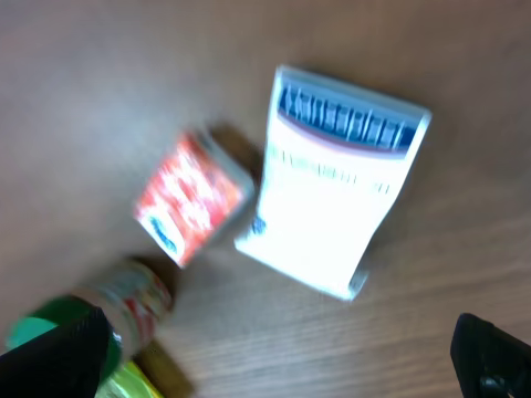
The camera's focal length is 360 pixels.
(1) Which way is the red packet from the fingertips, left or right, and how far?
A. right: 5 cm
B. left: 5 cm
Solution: B.
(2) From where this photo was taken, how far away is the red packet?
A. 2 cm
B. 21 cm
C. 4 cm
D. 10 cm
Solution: B.
